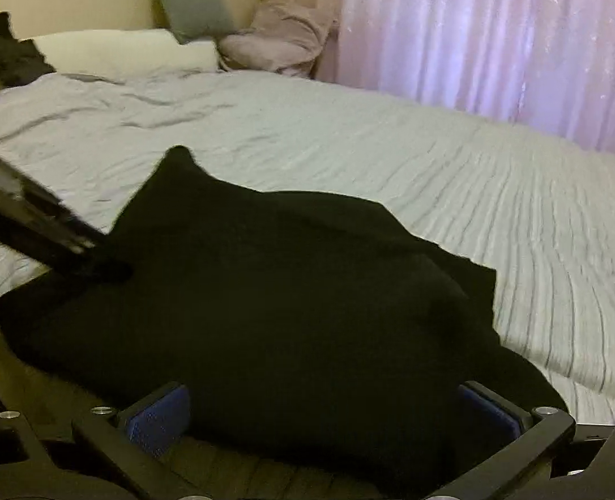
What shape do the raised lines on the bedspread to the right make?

Long, thin, wavy stripes.

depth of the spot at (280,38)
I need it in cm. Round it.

208 centimetres

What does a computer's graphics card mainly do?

It processes and produces the images that are shown on the screen.

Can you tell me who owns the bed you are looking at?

No, I can't tell who owns the bed from this photo.

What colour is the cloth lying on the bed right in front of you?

Black.

